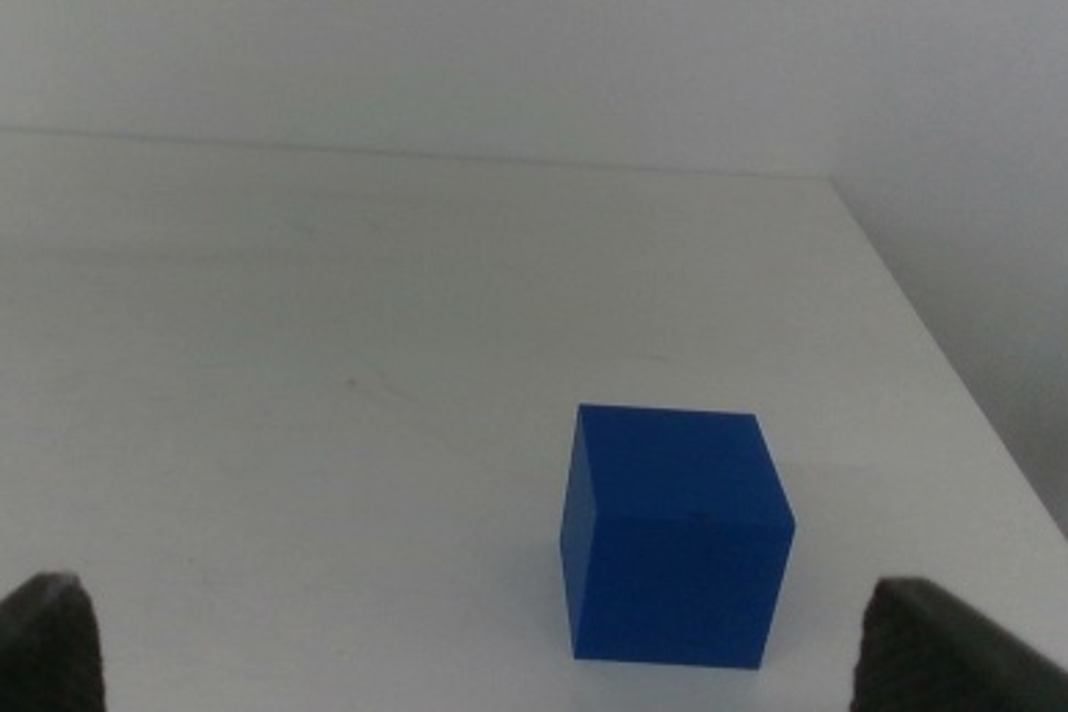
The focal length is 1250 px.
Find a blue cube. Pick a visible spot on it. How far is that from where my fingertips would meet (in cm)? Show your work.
Where the fingertips would meet: at (489, 656), depth ≈ 11.9 cm
Blue cube: at (680, 520), depth ≈ 31.4 cm
Ahead = object depth - fingertip depth = 31.4 - 11.9 = 19.5 cm
Right of the fingertips ≈ 5.9 cm
Down from the fingertips ≈ 1.8 cm
Total distance = sqrt(ahead^2 + right^2 + down^2) = sqrt(19.5^2 + 5.9^2 + 1.8^2) = 20.5 cm
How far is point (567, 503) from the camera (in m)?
0.370
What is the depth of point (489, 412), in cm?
44.8
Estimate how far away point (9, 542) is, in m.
0.369
